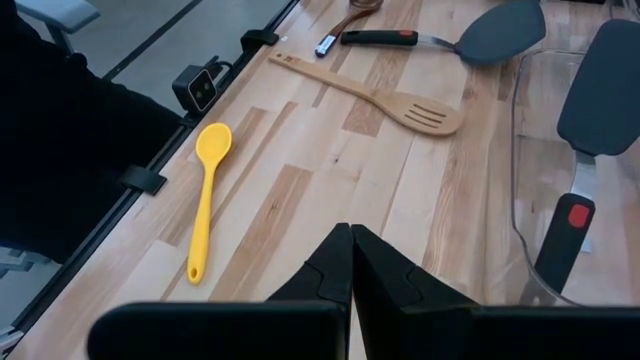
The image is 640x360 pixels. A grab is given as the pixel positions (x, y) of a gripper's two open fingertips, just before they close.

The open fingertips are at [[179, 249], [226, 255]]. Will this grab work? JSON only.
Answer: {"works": false, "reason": "off_balance"}

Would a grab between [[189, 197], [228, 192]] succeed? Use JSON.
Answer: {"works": true}

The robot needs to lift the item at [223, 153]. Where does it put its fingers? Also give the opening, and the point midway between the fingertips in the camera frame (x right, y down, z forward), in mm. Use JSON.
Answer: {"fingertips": [[196, 195], [223, 194]], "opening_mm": 32, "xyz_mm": [-125, 16, 367]}

